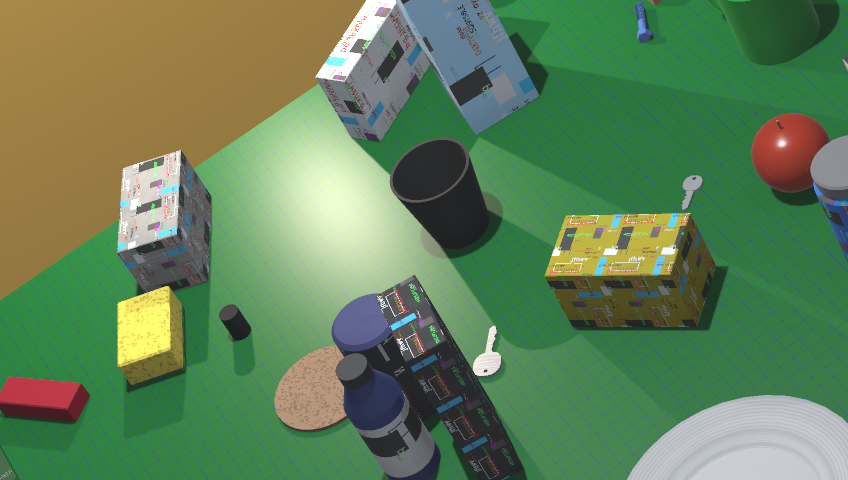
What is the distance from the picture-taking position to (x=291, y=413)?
2899 mm

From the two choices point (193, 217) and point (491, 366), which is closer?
point (491, 366)

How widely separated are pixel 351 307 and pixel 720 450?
1.193 ft

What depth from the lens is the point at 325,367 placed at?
2.92 meters

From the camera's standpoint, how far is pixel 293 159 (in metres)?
3.14

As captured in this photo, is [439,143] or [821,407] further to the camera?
[439,143]

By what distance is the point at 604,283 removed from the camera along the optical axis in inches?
108.92

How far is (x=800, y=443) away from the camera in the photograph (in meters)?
2.63

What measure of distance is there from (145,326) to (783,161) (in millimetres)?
651

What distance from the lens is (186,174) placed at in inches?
121.98

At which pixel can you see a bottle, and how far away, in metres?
(387, 421), 2.724 metres

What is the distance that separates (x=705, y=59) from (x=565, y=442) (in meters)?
0.46

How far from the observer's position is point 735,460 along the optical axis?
2653mm

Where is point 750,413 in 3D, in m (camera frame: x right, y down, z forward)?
(0.282, 0.150, 2.670)

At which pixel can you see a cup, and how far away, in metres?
[442,191], 2.985 metres

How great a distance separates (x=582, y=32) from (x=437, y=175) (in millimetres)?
240

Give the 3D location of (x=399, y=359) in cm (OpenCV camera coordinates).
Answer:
(-2.2, 10.7, 277.1)

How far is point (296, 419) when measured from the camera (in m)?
2.89
